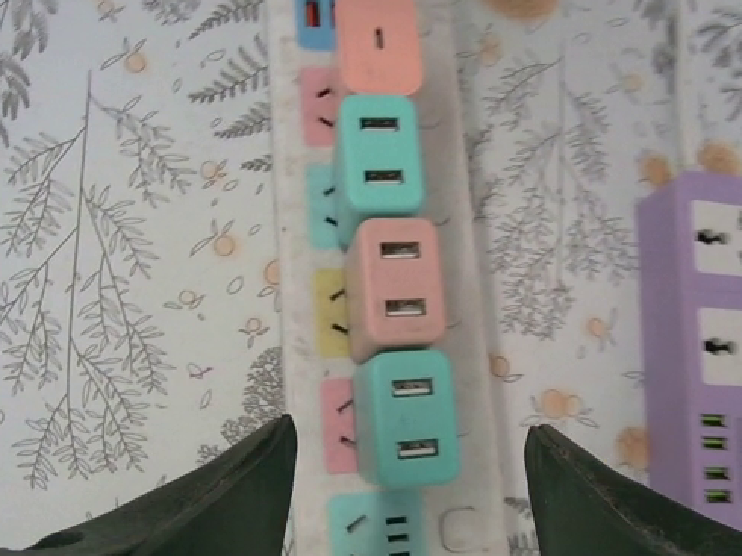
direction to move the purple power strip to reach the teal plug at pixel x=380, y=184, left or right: left
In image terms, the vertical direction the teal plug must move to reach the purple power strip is down.
